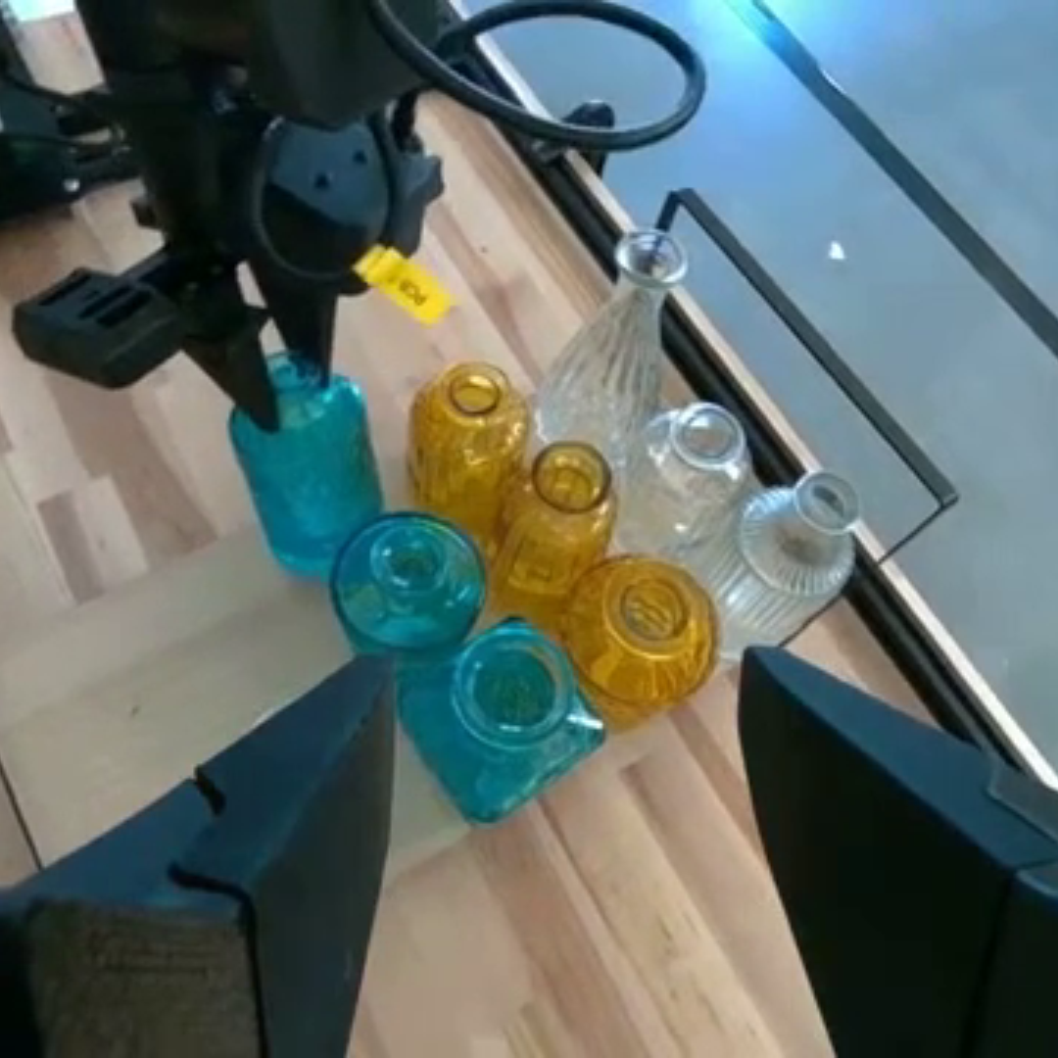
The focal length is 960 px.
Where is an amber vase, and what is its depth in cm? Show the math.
Pixel: (556, 518)
Edges: (501, 514), (604, 549)
Size in the image = √((604 - 501)² + (549 - 514)²) = 109 px
Real size ≈ 5.0 cm
Depth = focal length × real size / size in the image = 960 × 5.0 / 109 = 44.0 cm
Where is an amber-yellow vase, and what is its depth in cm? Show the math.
Pixel: (642, 612)
Edges: (607, 563), (677, 705)
Size in the image = √((677 - 607)² + (705 - 563)²) = 158 px
Real size ≈ 6.9 cm
Depth = focal length × real size / size in the image = 960 × 6.9 / 158 = 41.9 cm
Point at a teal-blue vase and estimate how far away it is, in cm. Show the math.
Pixel: (307, 465)
Edges: (248, 482), (368, 442)
Size in the image = √((368 - 248)² + (482 - 442)²) = 126 px
Real size ≈ 5.8 cm
Depth = focal length × real size / size in the image = 960 × 5.8 / 126 = 44.2 cm
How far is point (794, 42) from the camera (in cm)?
216.0
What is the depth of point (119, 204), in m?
0.664
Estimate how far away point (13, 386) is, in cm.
59.1
